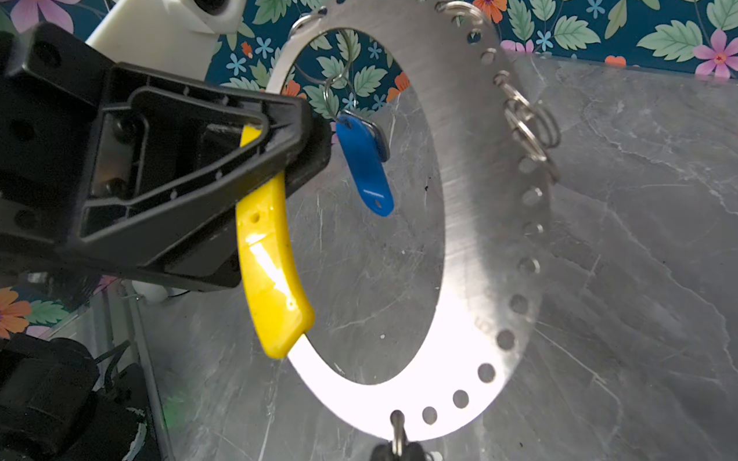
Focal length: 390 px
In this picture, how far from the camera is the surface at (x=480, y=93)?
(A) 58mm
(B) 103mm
B
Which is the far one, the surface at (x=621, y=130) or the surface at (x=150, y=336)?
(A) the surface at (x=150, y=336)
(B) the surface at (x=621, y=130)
A
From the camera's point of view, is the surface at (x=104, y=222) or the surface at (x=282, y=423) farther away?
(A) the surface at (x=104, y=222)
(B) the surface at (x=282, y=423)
B
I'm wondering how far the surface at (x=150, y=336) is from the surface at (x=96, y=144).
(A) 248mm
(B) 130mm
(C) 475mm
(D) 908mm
C
